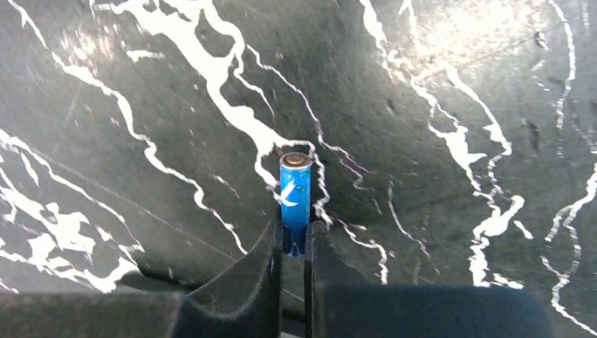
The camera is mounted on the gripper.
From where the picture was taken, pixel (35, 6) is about 11.9 centimetres away.
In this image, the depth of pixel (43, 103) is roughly 13.5 centimetres.
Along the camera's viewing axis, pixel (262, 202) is 14.9 centimetres out.
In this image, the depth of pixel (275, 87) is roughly 12.6 centimetres.
